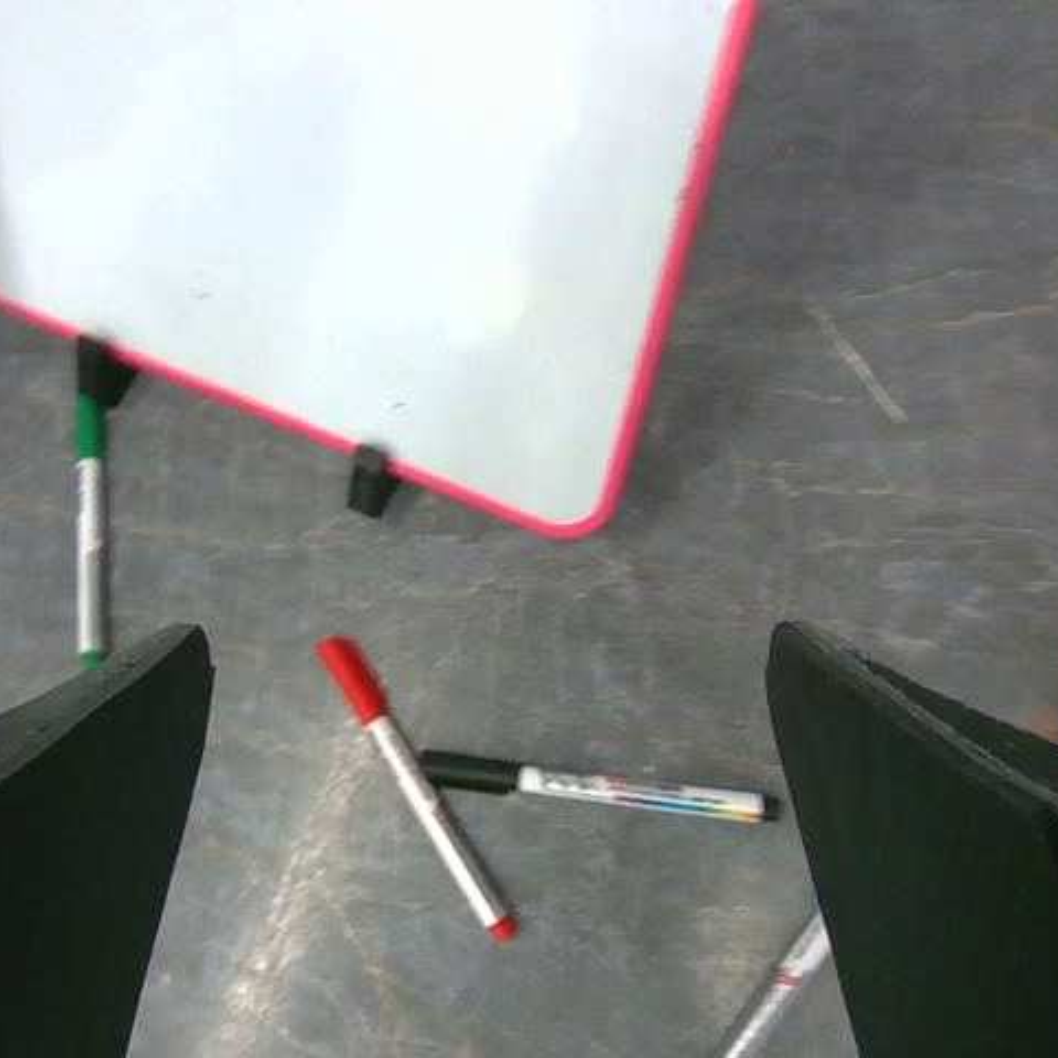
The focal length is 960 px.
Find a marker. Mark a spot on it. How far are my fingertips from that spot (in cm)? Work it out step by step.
Where the fingertips would meet: pixel (490, 642), depth ≈ 14.9 cm
Marker: pixel (336, 649), depth ≈ 40.5 cm
Forward = object depth − fingertip depth = 40.5 − 14.9 = 25.6 cm
Right of the fingertips ≈ -6.8 cm
Down from the fingertips ≈ 3.2 cm
Distance = √(forward² + right² + down²) = √(25.6² + (-6.8)² + 3.2²) = 26.7 cm
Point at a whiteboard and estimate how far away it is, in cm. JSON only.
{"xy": [349, 199], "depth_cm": 35.7}
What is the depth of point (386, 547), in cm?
42.3
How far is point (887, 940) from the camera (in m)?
0.107
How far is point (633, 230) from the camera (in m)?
0.314
